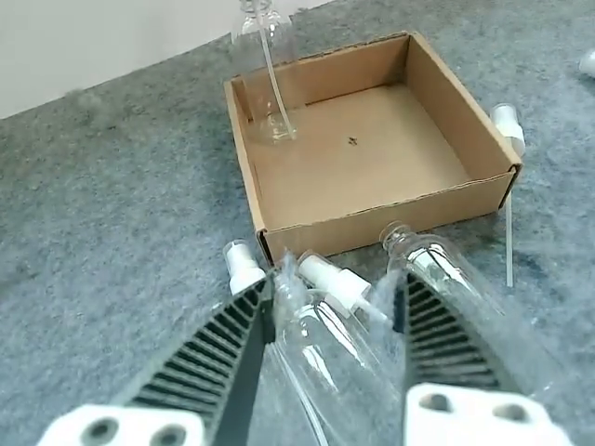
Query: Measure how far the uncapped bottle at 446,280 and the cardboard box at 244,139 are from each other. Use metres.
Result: Close to 0.159 m.
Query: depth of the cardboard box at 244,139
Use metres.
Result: Close to 0.288 m.
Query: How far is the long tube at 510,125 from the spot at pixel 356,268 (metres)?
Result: approx 0.145 m
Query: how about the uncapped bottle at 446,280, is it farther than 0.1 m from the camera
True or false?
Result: True
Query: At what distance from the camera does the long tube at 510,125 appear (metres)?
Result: Roughly 0.283 m.
